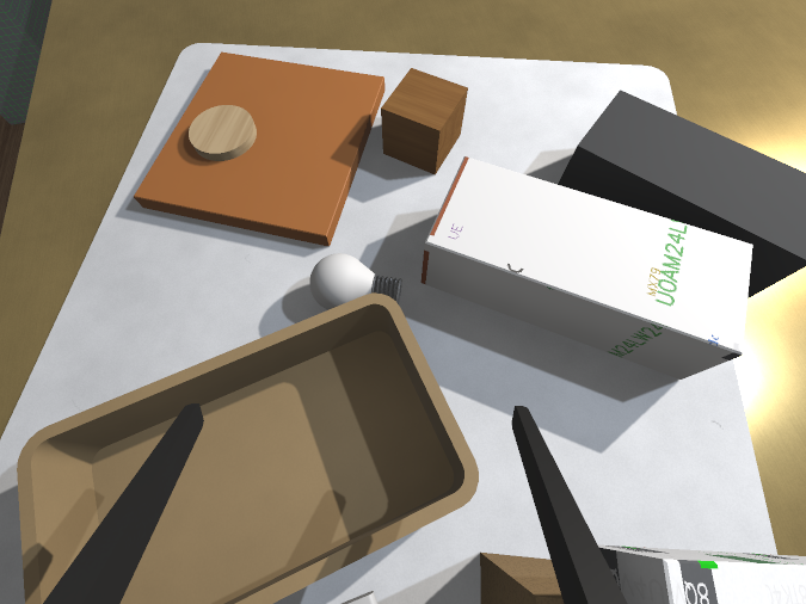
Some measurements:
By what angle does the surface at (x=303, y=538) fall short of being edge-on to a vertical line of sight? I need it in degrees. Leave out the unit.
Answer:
90
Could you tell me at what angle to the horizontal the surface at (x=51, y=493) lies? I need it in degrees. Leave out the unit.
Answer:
90
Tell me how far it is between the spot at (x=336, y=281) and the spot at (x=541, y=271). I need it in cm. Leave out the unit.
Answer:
9.5
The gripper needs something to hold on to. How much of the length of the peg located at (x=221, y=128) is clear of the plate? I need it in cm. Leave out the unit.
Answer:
0.7
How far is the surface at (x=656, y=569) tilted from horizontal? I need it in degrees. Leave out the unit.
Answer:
64
